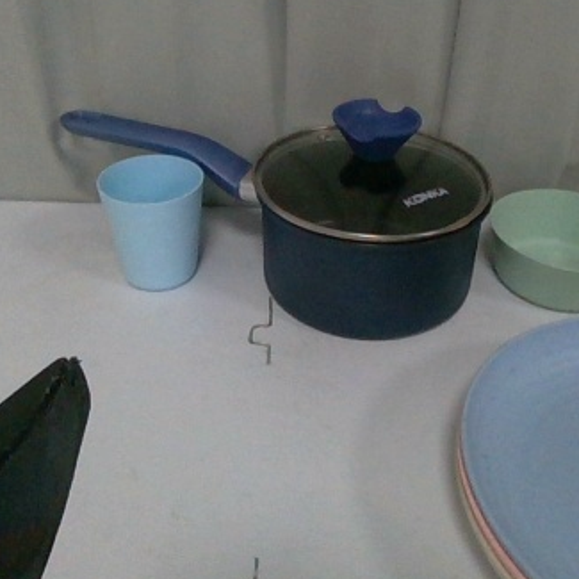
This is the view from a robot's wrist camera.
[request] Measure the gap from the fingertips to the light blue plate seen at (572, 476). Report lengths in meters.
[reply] 0.343
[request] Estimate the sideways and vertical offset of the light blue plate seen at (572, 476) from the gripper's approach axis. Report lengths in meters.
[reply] right by 0.143 / down by 0.249
